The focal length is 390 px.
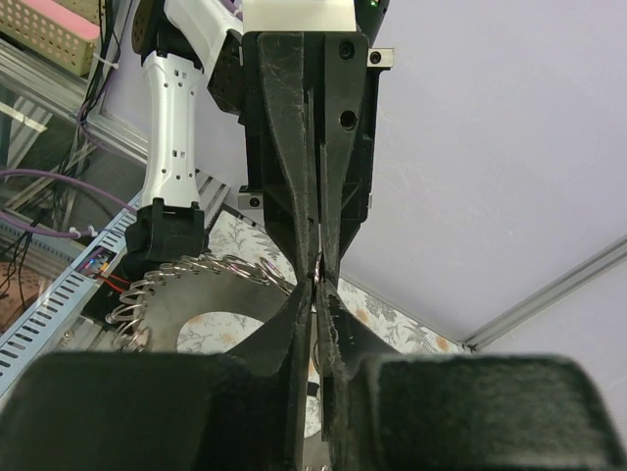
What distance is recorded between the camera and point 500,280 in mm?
871

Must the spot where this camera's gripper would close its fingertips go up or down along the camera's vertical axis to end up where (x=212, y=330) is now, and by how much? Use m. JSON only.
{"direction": "down", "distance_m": 0.115}

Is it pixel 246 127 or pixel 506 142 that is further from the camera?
pixel 506 142

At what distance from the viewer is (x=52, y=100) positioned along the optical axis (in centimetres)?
68.3

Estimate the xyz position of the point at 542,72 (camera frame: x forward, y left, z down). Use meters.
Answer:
(0.609, -0.362, -0.269)

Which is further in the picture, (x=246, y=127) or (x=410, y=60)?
(x=410, y=60)

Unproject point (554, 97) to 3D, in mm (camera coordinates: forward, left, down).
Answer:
(629, -395, -236)

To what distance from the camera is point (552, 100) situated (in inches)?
24.88

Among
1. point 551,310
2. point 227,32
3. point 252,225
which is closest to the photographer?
point 227,32

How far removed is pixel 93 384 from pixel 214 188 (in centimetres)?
78.1

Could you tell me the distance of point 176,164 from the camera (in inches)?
18.79

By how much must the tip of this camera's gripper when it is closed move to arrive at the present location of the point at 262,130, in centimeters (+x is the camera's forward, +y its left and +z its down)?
(5.0, 2.8, -7.5)

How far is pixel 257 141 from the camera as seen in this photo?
209 mm

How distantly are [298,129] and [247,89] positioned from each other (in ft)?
0.138

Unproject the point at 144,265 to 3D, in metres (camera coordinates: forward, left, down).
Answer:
(0.500, 0.226, 0.033)

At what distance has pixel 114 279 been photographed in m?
0.523

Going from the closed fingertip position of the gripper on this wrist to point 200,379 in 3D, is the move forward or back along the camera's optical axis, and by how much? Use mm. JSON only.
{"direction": "back", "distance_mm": 116}

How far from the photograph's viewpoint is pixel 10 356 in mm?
406

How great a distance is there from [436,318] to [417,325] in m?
0.109

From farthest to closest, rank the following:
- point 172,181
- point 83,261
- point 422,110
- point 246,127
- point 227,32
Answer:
point 422,110
point 83,261
point 172,181
point 227,32
point 246,127

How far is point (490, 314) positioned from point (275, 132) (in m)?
0.912

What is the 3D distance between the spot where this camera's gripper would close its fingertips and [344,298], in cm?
65.3

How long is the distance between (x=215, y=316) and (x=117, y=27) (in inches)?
19.84

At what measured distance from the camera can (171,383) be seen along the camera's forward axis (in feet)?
0.108

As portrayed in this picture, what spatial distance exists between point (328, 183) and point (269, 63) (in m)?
0.063

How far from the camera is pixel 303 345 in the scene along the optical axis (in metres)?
0.085

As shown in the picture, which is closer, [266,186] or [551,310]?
[266,186]
